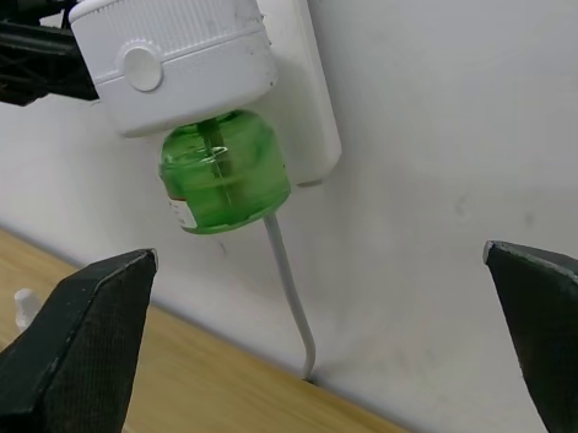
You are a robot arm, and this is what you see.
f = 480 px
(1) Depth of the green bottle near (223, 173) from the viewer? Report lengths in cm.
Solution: 16.1
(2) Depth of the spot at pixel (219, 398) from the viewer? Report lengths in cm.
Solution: 37.7
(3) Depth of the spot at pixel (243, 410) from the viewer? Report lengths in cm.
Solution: 36.5
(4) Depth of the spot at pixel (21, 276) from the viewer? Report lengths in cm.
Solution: 54.7
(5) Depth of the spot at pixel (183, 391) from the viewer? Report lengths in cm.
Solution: 38.5
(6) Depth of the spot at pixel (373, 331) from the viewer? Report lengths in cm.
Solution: 35.4
